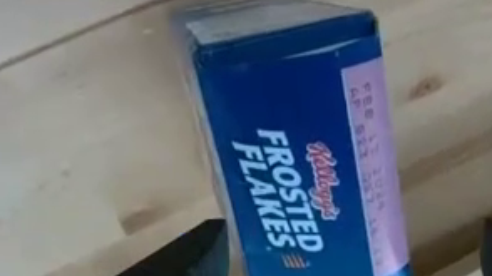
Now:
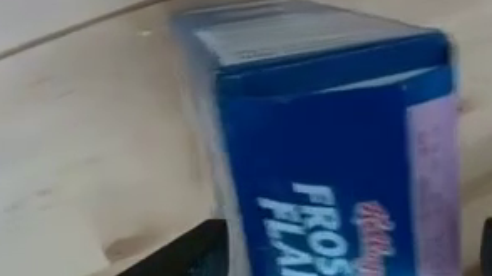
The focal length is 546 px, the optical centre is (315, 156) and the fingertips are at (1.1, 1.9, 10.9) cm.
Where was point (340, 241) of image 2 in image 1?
[295, 174]
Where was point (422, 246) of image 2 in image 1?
[363, 179]
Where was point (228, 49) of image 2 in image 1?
[207, 32]
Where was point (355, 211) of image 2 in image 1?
[307, 151]
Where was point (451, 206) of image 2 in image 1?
[386, 146]
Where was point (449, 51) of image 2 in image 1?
[376, 25]
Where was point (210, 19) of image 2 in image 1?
[201, 14]
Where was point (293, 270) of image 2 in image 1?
[262, 198]
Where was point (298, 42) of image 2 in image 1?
[263, 25]
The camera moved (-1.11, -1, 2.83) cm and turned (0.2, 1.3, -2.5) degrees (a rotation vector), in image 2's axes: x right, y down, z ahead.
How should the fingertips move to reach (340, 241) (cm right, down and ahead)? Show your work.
Match in image 1: (295, 174)
Lens distortion: small
With the camera's turn undone = (295, 174) rotated by (-0.2, -1.3, 2.5) degrees = (282, 175)
Disparity in y = 175 - 241 = -66 px
Pixels from centre = 175 - 156 = 19 px
Depth = (focal length * move down - pixels from centre * move ahead) / disparity = (546 * (-1) - 19 * 2.83) / (-66) = (-546 - 53.77) / (-66) = -599.77 / (-66) = 9.1 cm
Right of the camera = (x - centre x) * depth / focal length = (340 - 315) * 9.1 / 546 = 0.4 cm
Down from the camera = (y - centre y) * depth / focal length = (241 - 156) * 9.1 / 546 = 1.4 cm
Offset = (right, down, depth) - fingertips = (0.4, 1.4, 9.1) - (1.1, 1.9, 10.9) = (-0.7, -0.5, -1.8) cm
Between the fingers? maybe
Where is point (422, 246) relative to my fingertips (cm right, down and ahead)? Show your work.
Match in image 1: (363, 179)
Lens distortion: small
With the camera's turn undone = (363, 179) rotated by (-0.2, -1.3, 2.5) degrees = (349, 183)
Disparity in x = 349 - 422 = -73 px
Pixels from centre = 349 - 315 = 34 px
Depth = (focal length * move right - pixels from centre * move ahead) / disparity = (546 * (-1.11) - 34 * 2.83) / (-73) = (-606.06 - 96.22) / (-73) = -702.28 / (-73) = 9.6 cm
Right of the camera = (x - centre x) * depth / focal length = (422 - 315) * 9.6 / 546 = 1.9 cm
Down from the camera = (y - centre y) * depth / focal length = (246 - 156) * 9.6 / 546 = 1.6 cm
Offset = (right, down, depth) - fingertips = (1.9, 1.6, 9.6) - (1.1, 1.9, 10.9) = (0.8, -0.3, -1.3) cm
Between the fingers? yes
